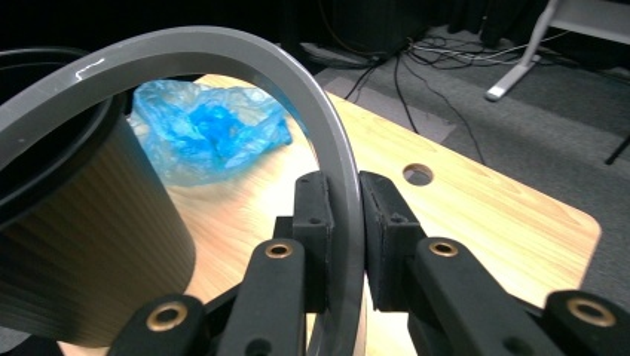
[request] Who's farther from the camera here, the surface at x=581, y=198 or the surface at x=98, y=189?
[reply] The surface at x=581, y=198
[request] Give me the depth of the surface at x=341, y=205.
[reply] 3.8 in
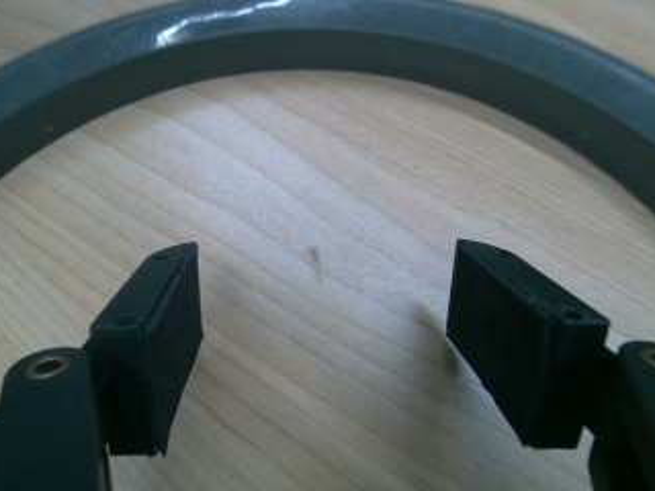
[request] Give me the depth of the surface at x=447, y=33.
[reply] 5.4 in
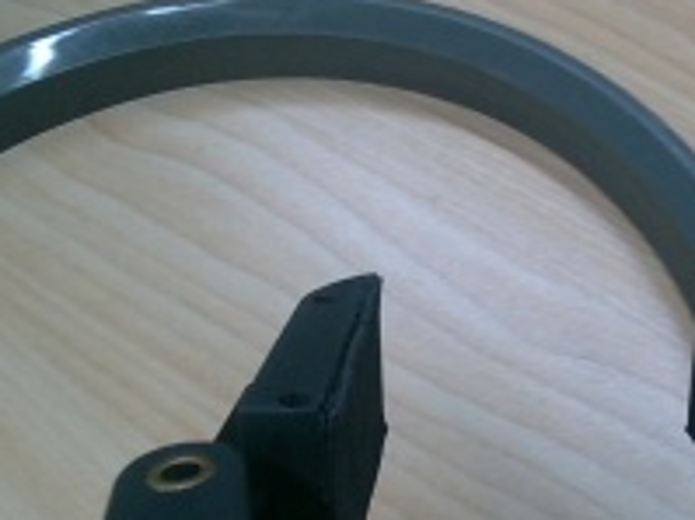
[request] Give me the depth of the surface at x=357, y=26.
[reply] 8.6 in
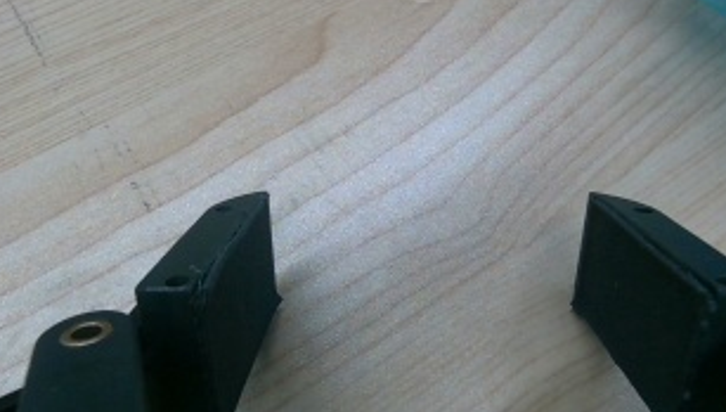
[request] Give me the depth of the surface at x=216, y=183.
[reply] 4.9 in
